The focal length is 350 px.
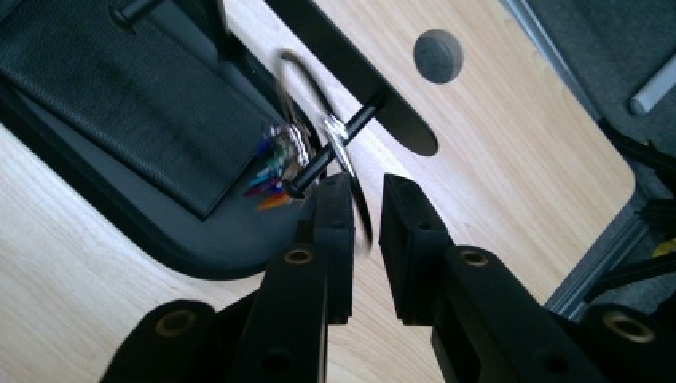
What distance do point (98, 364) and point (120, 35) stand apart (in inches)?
9.98

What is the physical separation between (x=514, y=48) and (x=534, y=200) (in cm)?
15.0

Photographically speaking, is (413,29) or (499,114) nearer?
(413,29)

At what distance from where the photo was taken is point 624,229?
1.140 metres

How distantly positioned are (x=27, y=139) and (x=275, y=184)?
182 millimetres

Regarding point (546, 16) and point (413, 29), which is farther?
point (546, 16)

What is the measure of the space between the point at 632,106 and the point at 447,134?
1.282m

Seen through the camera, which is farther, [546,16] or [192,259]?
[546,16]

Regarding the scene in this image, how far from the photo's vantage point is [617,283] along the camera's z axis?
1082mm

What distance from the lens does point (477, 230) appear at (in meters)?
0.331

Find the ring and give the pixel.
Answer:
[343,157]

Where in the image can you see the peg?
[314,168]

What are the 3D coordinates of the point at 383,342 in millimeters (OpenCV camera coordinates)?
(42, 138, 315)

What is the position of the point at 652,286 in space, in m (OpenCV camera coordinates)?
(1.087, 0.328, 1.187)

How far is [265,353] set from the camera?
0.048m

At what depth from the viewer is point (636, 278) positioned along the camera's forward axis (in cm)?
103.1

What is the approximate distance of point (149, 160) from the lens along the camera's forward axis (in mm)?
269

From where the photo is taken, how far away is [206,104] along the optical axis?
276 mm

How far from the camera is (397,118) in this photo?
0.114 metres
